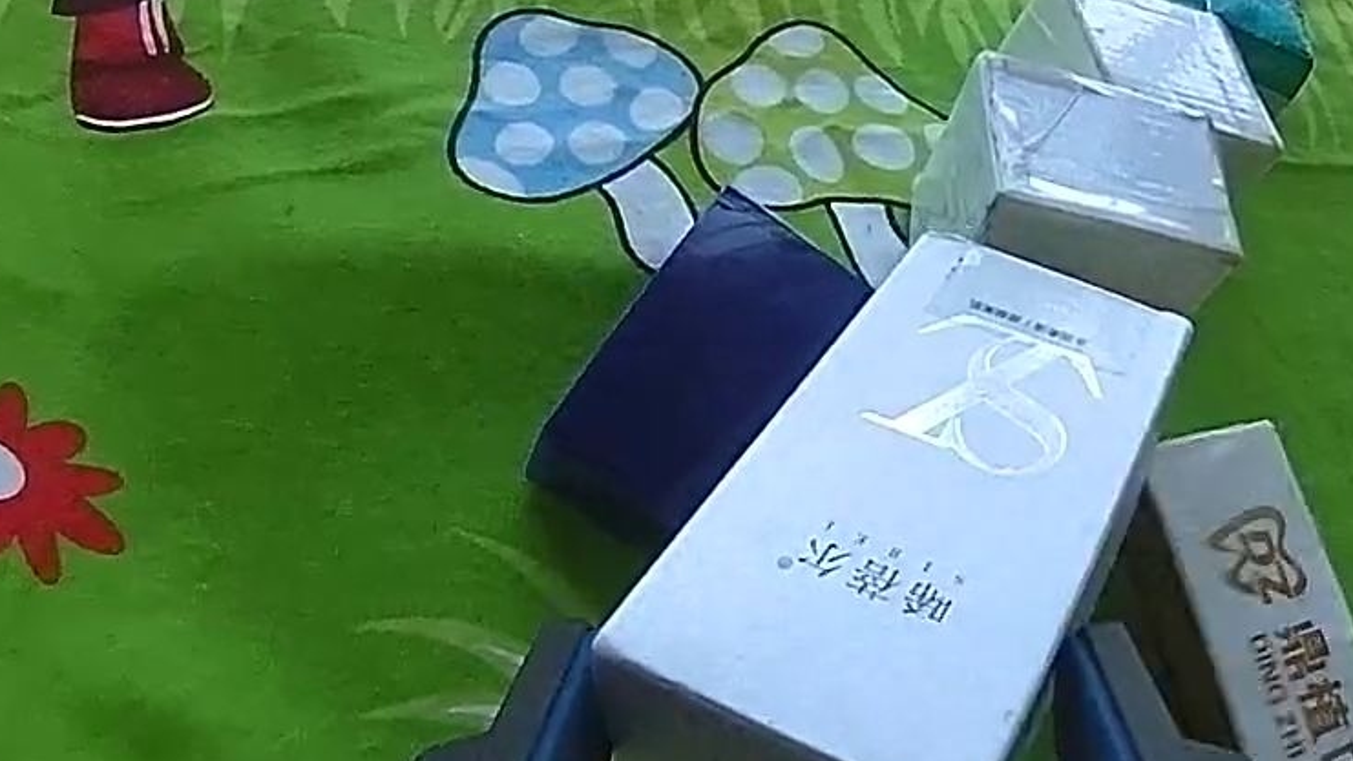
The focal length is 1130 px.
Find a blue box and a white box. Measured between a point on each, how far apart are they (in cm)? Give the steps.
Blue box: pixel (696, 369), depth ≈ 14.6 cm
White box: pixel (906, 552), depth ≈ 11.7 cm
Difference in the image plane ≈ 3.2 cm
Depth difference = 14.6 − 11.7 = 2.9 cm
Distance = √(difference in the image plane² + depth difference²) = √(3.2² + 2.9²) = 4.3 cm
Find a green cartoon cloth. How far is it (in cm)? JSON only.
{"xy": [121, 223], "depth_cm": 15.3}
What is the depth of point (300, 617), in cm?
13.5
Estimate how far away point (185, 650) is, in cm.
12.5
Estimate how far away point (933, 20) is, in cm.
24.2
